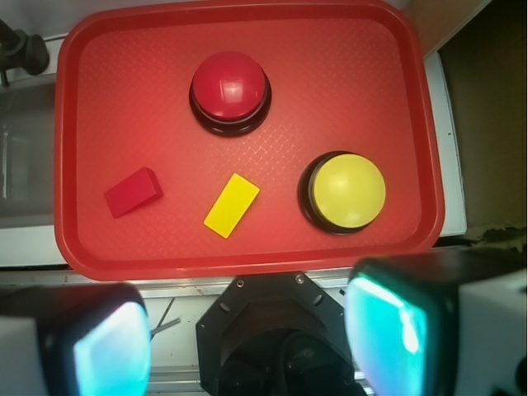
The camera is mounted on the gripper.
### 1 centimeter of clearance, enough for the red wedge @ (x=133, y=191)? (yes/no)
no

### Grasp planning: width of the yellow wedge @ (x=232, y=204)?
3.1 centimeters

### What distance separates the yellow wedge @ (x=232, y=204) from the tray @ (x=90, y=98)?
19.8 centimeters

